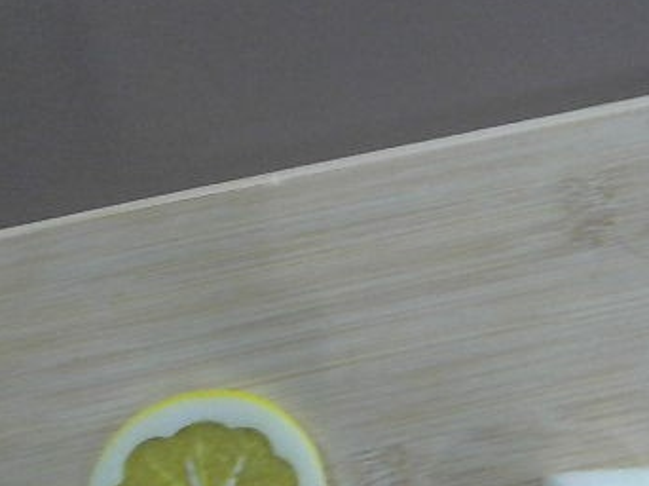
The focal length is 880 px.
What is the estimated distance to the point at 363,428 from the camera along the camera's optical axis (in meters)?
0.230

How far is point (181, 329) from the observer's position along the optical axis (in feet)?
0.746

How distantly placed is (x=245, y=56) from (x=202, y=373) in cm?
8.3

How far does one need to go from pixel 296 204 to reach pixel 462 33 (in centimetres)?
6.5

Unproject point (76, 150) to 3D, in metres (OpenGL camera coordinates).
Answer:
(-0.065, 0.024, -0.235)

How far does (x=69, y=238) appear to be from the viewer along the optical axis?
0.740 feet

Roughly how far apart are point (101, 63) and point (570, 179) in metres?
0.127

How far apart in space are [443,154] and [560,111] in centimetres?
3.8

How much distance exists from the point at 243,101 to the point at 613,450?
0.133 m

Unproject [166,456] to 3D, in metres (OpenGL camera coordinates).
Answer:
(-0.039, -0.053, -0.229)

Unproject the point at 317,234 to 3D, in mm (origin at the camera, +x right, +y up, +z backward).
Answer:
(-2, 2, -226)

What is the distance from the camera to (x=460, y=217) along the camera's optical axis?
22.6cm

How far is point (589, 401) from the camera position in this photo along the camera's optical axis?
0.230 metres

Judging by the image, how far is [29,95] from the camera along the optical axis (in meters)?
0.234

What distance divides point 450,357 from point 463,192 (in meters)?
0.042

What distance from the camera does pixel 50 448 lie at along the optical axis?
0.229 meters

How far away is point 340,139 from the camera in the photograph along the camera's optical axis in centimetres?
23.6

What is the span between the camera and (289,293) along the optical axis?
22.7cm
